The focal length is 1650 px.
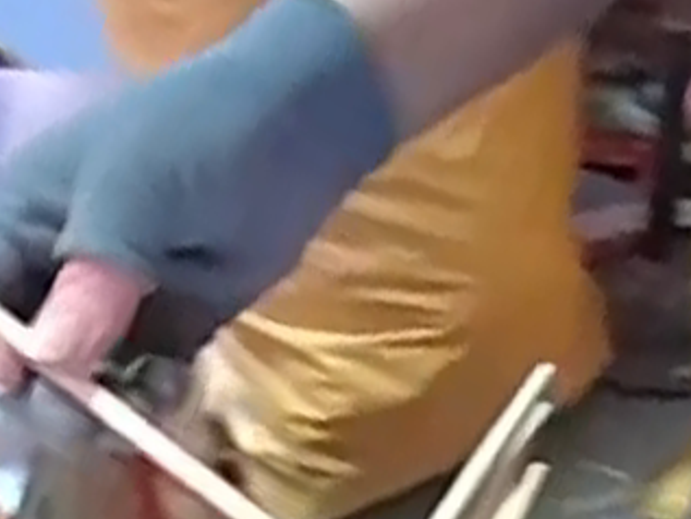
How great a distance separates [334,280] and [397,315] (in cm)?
7.2

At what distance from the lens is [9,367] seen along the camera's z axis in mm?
424

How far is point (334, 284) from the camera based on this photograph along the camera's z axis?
1.60 metres

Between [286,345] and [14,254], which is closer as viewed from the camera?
[14,254]

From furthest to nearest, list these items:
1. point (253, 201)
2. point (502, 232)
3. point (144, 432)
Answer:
point (502, 232) > point (253, 201) > point (144, 432)

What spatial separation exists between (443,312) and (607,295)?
1.277 feet

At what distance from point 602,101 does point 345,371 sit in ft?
2.42

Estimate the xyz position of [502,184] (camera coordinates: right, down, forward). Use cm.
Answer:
(14.3, -6.8, 150.1)

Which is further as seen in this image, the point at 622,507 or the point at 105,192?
the point at 622,507

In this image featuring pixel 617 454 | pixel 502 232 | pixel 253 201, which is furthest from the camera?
pixel 617 454

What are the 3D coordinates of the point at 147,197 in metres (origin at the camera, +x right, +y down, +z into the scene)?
(-0.053, -0.016, 0.437)

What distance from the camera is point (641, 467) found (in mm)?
1926

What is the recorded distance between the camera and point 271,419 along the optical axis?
1.72m

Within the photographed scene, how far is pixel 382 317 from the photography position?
1.60 metres

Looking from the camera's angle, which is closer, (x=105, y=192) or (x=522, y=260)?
(x=105, y=192)

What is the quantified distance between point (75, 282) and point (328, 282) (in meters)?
1.18

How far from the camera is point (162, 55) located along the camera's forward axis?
1.53 m

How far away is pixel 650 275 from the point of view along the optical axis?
6.613 feet

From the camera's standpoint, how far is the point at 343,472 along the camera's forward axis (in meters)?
1.69

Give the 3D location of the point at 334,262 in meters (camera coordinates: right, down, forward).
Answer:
(-0.011, 0.003, 1.595)

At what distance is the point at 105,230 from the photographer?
0.43 meters

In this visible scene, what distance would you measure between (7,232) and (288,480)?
4.301 feet

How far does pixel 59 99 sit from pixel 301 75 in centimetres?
89.8
